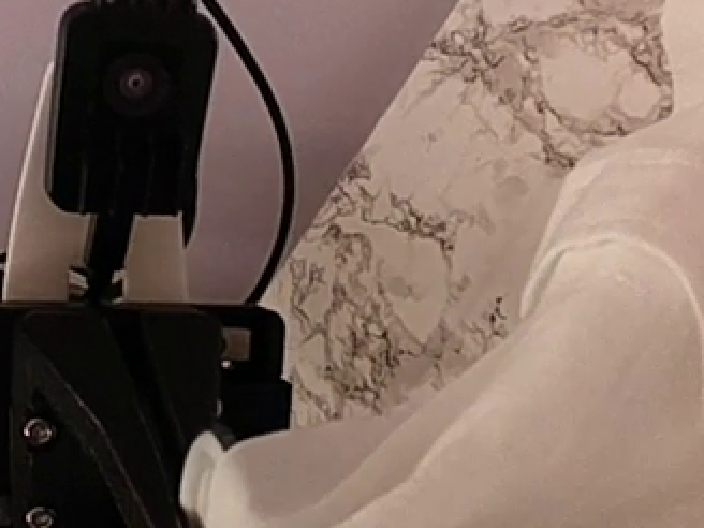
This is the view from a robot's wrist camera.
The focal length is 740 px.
[request] Roughly how far is the spot at (28, 387) from the spot at (314, 237) in the actual scene, in inches?
[reply] 17.7 in.
[request] Distance between the spot at (331, 20) and the spot at (462, 101) please
[inches]
[reply] 7.3 in.
[request] Which would the camera see as farther away: the spot at (331, 20) or the spot at (462, 101)?
[reply] The spot at (331, 20).
[request] So how far is the spot at (222, 86) from the spot at (531, 247), in inches?
[reply] 13.2 in.
[request] Work out how far the spot at (37, 33) is from the camera's viewpoint. [inches]
[reply] 21.5 in.
